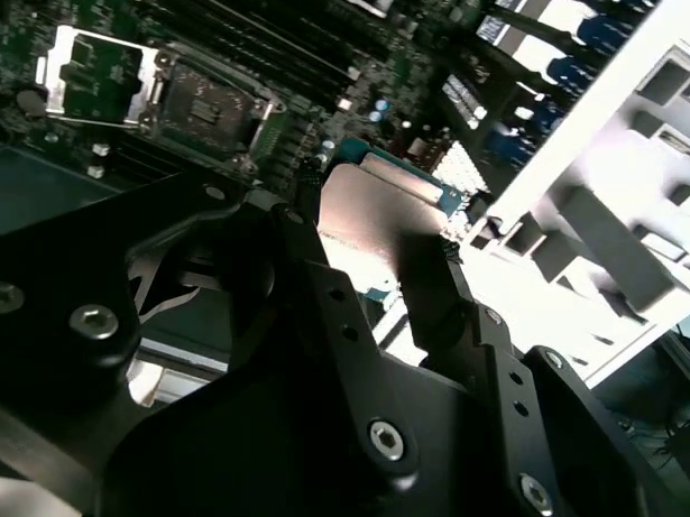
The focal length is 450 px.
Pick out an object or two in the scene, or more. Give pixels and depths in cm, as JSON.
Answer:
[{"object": "cpu", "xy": [374, 205], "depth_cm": 14.0}]

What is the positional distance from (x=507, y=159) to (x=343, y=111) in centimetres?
13.8

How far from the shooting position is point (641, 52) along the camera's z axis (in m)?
0.170

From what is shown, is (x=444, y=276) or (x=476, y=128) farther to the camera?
(x=476, y=128)

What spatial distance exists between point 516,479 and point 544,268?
383 mm

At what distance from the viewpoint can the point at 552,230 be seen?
1.371 ft

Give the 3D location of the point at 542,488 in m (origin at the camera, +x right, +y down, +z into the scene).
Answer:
(0.030, 0.035, 0.069)

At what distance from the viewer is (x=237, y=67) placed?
308mm

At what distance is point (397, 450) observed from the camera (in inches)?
2.45

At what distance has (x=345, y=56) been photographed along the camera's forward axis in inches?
12.06

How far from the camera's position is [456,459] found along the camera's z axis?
0.242 ft

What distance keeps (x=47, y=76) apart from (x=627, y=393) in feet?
7.500

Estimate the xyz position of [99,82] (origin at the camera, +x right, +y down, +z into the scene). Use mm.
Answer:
(-176, -126, 312)

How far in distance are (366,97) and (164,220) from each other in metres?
0.265

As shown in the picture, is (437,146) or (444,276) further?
(437,146)

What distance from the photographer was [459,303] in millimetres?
126

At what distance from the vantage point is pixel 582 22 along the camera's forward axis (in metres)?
0.199

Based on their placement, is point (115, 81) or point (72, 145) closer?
point (115, 81)
